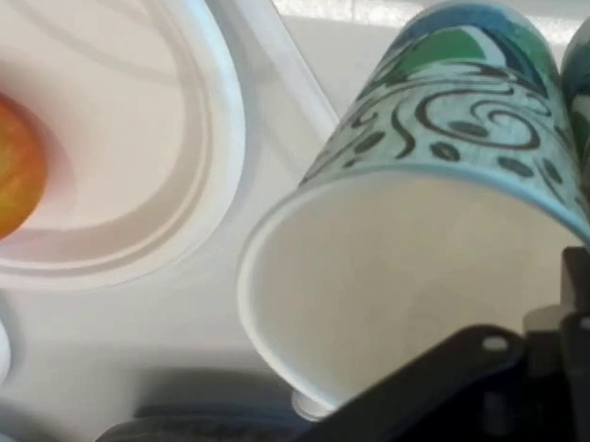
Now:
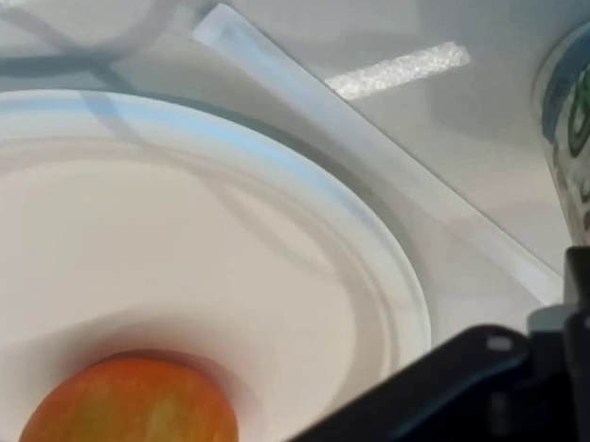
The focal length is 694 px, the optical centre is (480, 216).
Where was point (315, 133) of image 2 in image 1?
out of view
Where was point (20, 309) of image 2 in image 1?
out of view
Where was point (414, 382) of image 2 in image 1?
on the gripper
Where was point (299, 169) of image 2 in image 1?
out of view
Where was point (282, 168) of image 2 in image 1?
out of view
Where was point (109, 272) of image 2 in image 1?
out of view
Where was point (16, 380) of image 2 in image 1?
out of view
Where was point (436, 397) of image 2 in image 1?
on the gripper
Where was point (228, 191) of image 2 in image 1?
out of view
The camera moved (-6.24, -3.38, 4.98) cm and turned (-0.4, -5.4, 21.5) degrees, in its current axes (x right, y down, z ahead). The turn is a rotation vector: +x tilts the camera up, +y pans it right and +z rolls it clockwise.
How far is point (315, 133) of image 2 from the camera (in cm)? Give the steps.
Match in image 1: out of view, so can't triangulate
Depth ≈ 23.9 cm
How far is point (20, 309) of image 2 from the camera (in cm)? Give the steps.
Match in image 1: out of view, so can't triangulate
Depth ≈ 25.7 cm
